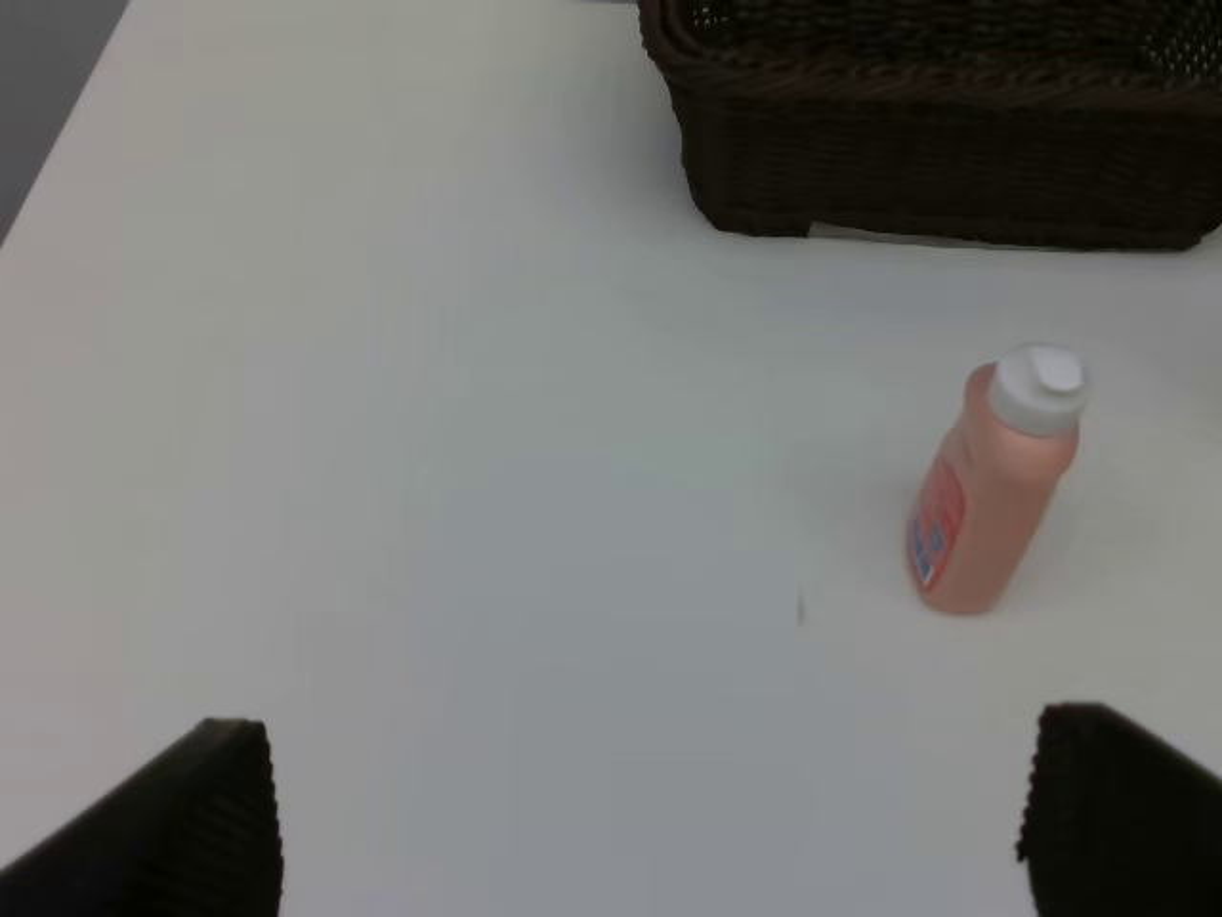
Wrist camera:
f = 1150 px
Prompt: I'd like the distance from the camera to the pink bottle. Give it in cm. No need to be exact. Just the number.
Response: 34

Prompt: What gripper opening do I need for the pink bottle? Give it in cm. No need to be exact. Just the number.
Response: 4

